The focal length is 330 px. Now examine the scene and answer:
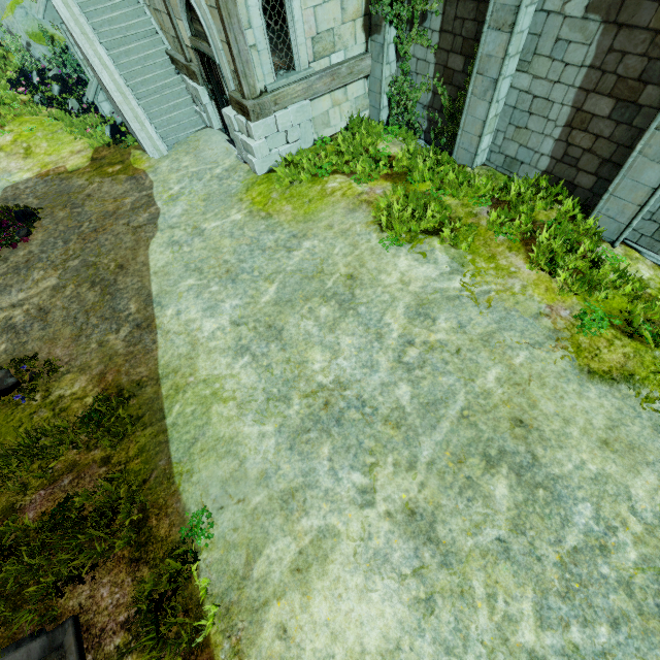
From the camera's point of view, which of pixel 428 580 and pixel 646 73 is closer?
pixel 428 580

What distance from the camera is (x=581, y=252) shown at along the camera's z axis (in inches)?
245

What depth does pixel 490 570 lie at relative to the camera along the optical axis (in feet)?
13.1

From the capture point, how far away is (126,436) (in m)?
5.86

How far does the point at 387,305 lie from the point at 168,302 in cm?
496

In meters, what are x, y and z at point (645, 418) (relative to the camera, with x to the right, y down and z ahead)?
(4.52, 1.26, 4.73)

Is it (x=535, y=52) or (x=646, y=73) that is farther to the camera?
(x=535, y=52)

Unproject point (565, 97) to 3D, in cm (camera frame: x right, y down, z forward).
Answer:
(472, -466, 661)

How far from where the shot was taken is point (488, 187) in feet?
24.9

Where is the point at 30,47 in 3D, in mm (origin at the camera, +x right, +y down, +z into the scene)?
(-15319, -14423, 16875)

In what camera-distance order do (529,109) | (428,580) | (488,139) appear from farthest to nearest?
1. (488,139)
2. (529,109)
3. (428,580)

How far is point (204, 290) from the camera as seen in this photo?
25.1 feet

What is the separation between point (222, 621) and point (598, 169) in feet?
33.2

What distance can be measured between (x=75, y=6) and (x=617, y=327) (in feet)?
58.2

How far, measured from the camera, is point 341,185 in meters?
8.84

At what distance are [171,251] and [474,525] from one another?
8676 millimetres

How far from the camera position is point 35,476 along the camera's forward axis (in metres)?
5.48

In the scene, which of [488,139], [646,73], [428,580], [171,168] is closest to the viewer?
[428,580]

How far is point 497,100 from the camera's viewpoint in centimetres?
741

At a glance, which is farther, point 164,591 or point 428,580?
point 164,591

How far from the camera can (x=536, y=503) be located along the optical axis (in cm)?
431

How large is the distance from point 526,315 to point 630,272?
2386mm

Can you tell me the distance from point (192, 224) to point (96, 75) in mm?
7929
